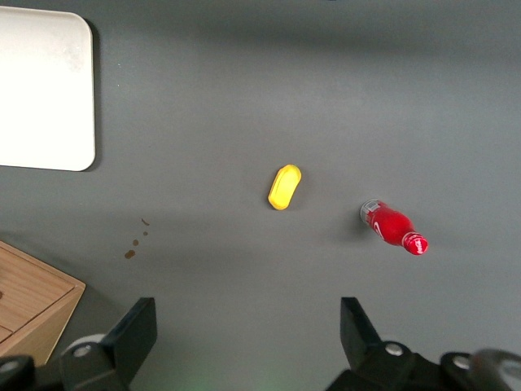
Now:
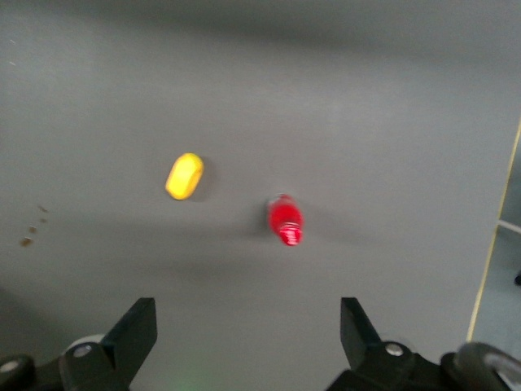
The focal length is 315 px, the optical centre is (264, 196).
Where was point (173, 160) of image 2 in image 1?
[273, 171]
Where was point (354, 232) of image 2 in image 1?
[444, 234]
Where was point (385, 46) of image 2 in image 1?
[478, 50]
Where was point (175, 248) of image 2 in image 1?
[271, 256]
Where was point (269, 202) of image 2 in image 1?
[364, 208]
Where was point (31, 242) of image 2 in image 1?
[134, 254]
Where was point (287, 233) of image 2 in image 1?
[417, 243]
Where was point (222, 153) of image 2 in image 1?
[318, 163]
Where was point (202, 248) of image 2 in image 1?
[297, 255]
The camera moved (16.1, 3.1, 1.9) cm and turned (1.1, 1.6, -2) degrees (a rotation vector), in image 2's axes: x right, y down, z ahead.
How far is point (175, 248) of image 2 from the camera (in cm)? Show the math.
Match in image 1: (271, 256)
Lens distortion: small
Without the rotation = (271, 256) rotated by (-1.1, -1.6, 2) degrees = (260, 262)
Parallax in x = 260 - 175 = 85 px
Pixels from centre = 260 - 264 = -4 px
Depth = (focal length * move right - pixels from centre * move ahead) / parallax = (315 * 16.1 - (-4) * 1.9) / 85 = (5071.5 - (-7.6)) / 85 = 5079.1 / 85 = 59.8 cm
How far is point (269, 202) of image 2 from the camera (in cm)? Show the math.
Match in image 1: (364, 208)
Lens distortion: small
Without the rotation = (364, 208) rotated by (-1.1, -1.6, 2) degrees = (354, 217)
Parallax in x = 354 - 269 = 85 px
Pixels from centre = 354 - 264 = 90 px
Depth = (focal length * move right - pixels from centre * move ahead) / parallax = (315 * 16.1 - 90 * 1.9) / 85 = (5071.5 - 171) / 85 = 4900.5 / 85 = 57.7 cm
